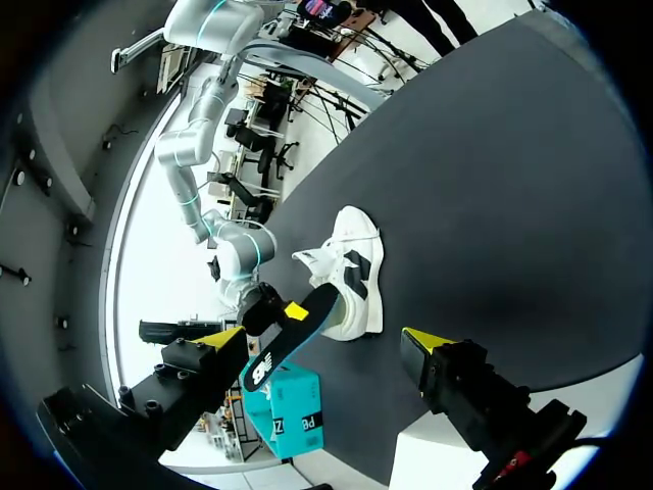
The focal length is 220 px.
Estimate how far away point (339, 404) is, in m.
0.473
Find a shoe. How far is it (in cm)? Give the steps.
Position in the image: (348, 260)
Edges: (332, 235), (369, 333)
Size in the image = √((369 − 332)² + (333 − 235)²) = 105 px
Actual size ≈ 21.3 cm
Distance from the camera = focal length × actual size / size in the image = 220 × 21.3 / 105 = 44.6 cm
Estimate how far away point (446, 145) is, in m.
0.322
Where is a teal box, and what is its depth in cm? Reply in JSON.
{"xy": [287, 419], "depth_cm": 46.3}
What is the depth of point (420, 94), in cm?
36.6
